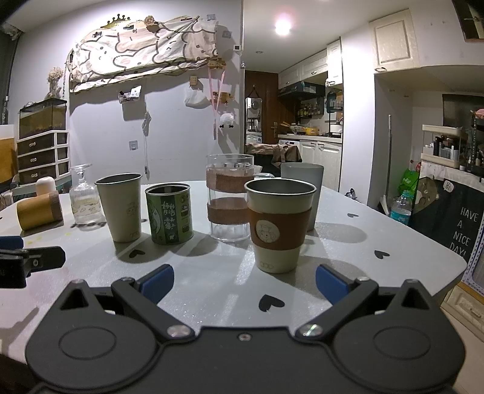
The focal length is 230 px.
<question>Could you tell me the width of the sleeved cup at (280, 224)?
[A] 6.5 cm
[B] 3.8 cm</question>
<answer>[A] 6.5 cm</answer>
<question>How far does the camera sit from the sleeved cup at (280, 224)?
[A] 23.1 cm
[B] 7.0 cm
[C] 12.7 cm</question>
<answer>[A] 23.1 cm</answer>
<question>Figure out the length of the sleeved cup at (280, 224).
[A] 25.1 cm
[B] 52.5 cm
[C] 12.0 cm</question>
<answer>[C] 12.0 cm</answer>
